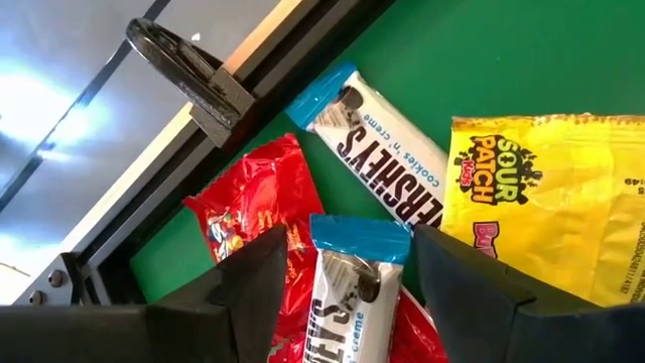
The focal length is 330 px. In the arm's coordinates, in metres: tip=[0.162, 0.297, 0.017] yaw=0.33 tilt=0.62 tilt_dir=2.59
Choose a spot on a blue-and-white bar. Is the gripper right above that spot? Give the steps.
Blue-and-white bar: pixel (344, 292)
Going straight down, the gripper lands at: (357, 241)
Offset right in the image ~ -0.005 m
Offset up in the image ~ -0.018 m
Image right, in the arm's axes = (cos(yaw), sin(yaw)) = (cos(0.33), sin(0.33)) = (0.946, 0.324)
Image up, in the arm's axes = (-sin(yaw), cos(yaw)) = (-0.324, 0.946)
Move = offset right * image right + offset up * image up = -0.005 * (0.946, 0.324) + (-0.018) * (-0.324, 0.946) = (0.001, -0.019) m
New position = tip + move = (0.162, 0.297) + (0.001, -0.019) = (0.163, 0.278) m
Distance to move = sqrt(0.001**2 + (-0.019)**2) = 0.019 m
Lined up (within 0.02 m)? 0.019 < 0.02, so yes
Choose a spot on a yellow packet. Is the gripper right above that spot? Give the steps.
Yellow packet: pixel (550, 203)
Going straight down, the gripper lands at: (357, 241)
Offset right in the image ~ 0.060 m
Offset up in the image ~ 0.011 m
Image right, in the arm's axes = (cos(yaw), sin(yaw)) = (cos(0.33), sin(0.33)) = (0.946, 0.324)
Image up, in the arm's axes = (-sin(yaw), cos(yaw)) = (-0.324, 0.946)
Move = offset right * image right + offset up * image up = 0.060 * (0.946, 0.324) + 0.011 * (-0.324, 0.946) = (0.053, 0.030) m
New position = tip + move = (0.162, 0.297) + (0.053, 0.030) = (0.215, 0.327) m
Distance to move = sqrt(0.053**2 + 0.030**2) = 0.061 m
Lined up (within 0.02 m)? 0.061 >= 0.02, so no
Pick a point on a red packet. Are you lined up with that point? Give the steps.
Red packet: pixel (257, 207)
Going straight down, the gripper lands at: (357, 241)
Offset right in the image ~ -0.047 m
Offset up in the image ~ 0.013 m
Image right, in the arm's axes = (cos(yaw), sin(yaw)) = (cos(0.33), sin(0.33)) = (0.946, 0.324)
Image up, in the arm's axes = (-sin(yaw), cos(yaw)) = (-0.324, 0.946)
Move = offset right * image right + offset up * image up = -0.047 * (0.946, 0.324) + 0.013 * (-0.324, 0.946) = (-0.049, -0.003) m
New position = tip + move = (0.162, 0.297) + (-0.049, -0.003) = (0.113, 0.294) m
Distance to move = sqrt((-0.049)**2 + (-0.003)**2) = 0.049 m
Lined up (within 0.02 m)? 0.049 >= 0.02, so no
